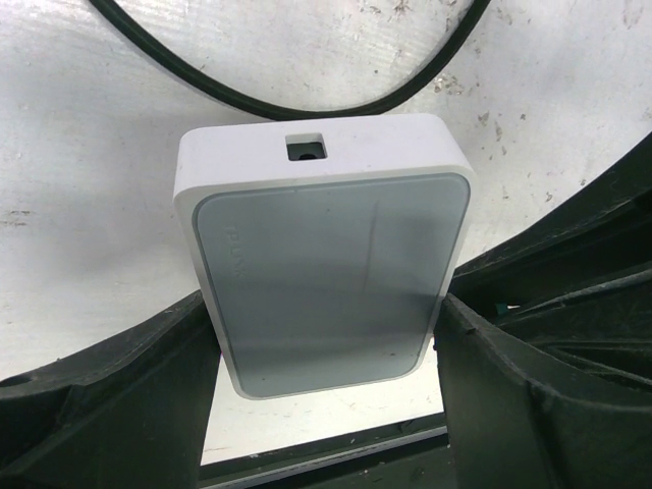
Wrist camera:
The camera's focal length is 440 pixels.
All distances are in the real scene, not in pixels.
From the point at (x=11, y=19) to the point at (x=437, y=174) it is 14 cm.
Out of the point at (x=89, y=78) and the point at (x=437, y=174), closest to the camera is the point at (x=437, y=174).
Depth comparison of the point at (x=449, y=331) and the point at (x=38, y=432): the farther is the point at (x=449, y=331).
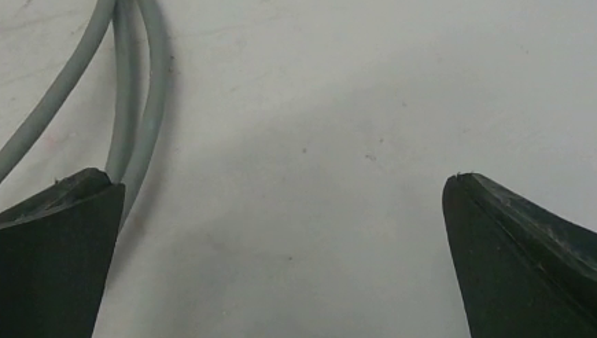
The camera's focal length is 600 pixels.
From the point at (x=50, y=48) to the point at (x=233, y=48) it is 7 cm.
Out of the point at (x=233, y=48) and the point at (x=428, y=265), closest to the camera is the point at (x=428, y=265).
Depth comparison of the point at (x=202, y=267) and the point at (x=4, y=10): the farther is the point at (x=4, y=10).
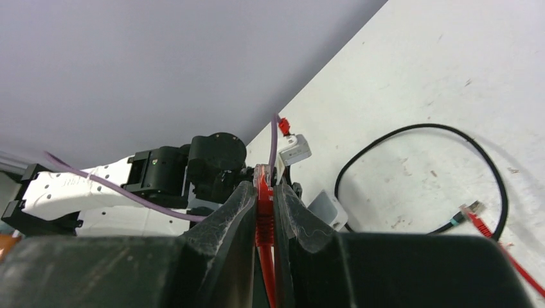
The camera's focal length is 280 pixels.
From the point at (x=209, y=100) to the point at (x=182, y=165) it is 36 cm.
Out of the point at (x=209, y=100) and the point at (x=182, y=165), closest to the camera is the point at (x=182, y=165).
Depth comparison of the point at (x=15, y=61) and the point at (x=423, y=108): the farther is the point at (x=15, y=61).
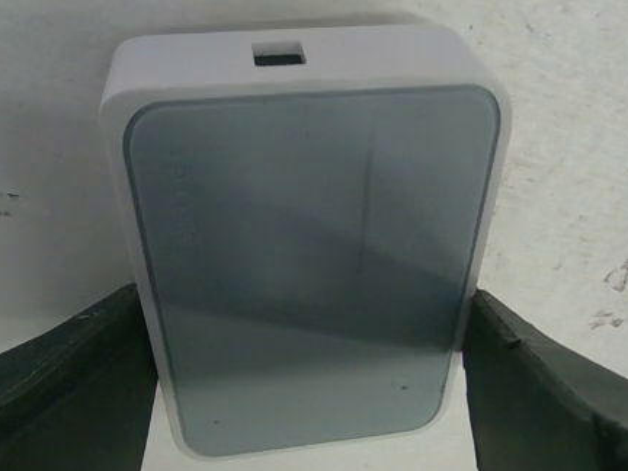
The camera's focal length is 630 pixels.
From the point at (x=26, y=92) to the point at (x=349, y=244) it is 7 cm.
